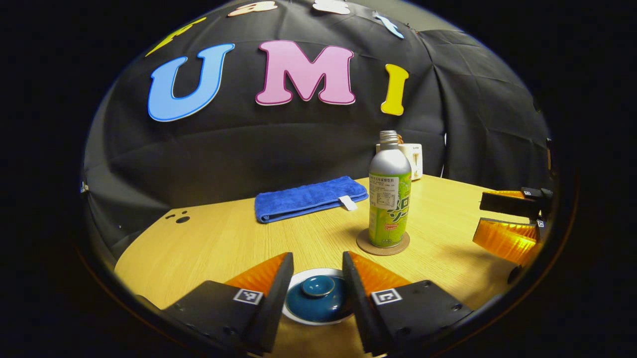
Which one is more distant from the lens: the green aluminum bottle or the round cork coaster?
The round cork coaster.

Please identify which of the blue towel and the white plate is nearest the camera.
The white plate.

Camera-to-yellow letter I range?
58.9 cm.

